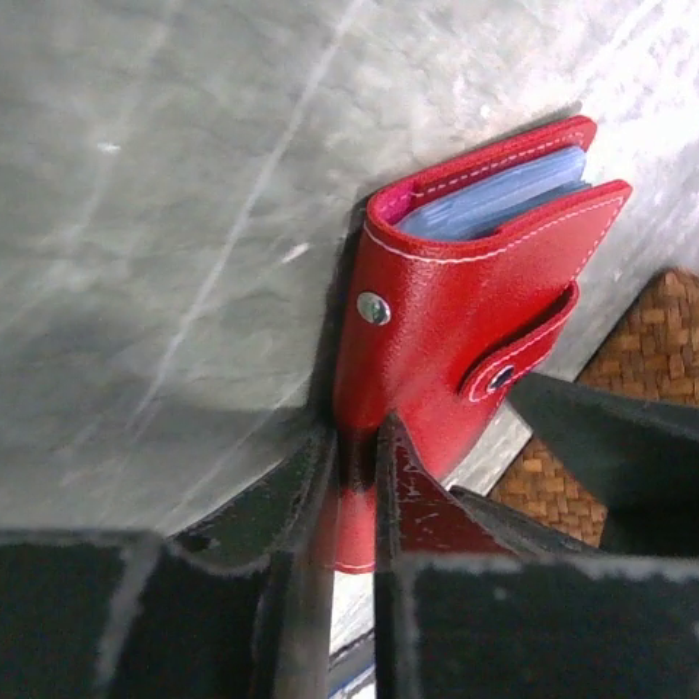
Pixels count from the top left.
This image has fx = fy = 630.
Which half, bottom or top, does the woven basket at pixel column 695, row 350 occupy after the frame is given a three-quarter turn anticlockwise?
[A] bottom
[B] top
[A]

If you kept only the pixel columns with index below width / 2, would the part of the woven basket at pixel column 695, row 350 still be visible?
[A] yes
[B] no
[B]

